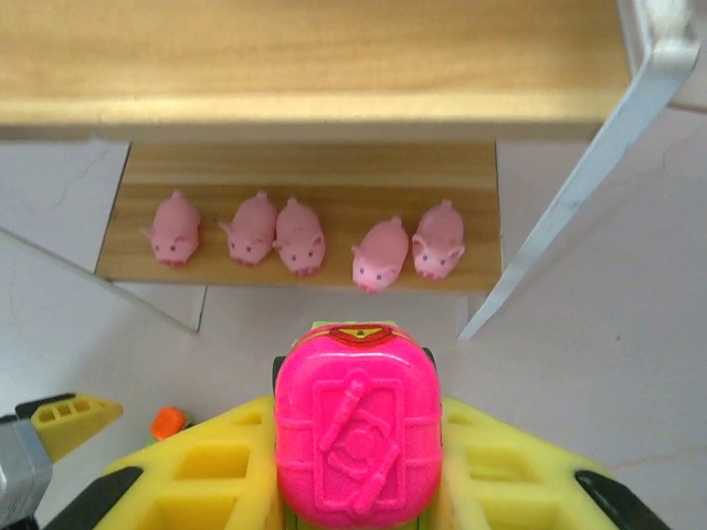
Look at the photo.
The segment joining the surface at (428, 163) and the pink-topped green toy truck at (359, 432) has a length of 28.2 cm.
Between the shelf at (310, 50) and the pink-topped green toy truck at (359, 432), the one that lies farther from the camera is the shelf.
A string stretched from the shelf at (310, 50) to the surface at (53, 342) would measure 47.9 cm.
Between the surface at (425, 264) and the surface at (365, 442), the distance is 21.9 cm.
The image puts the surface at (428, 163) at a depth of 32.2 cm.
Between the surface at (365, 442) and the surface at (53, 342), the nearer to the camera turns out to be the surface at (365, 442).
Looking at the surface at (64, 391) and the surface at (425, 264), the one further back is the surface at (64, 391).
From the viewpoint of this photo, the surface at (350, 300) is 45.9 cm away.
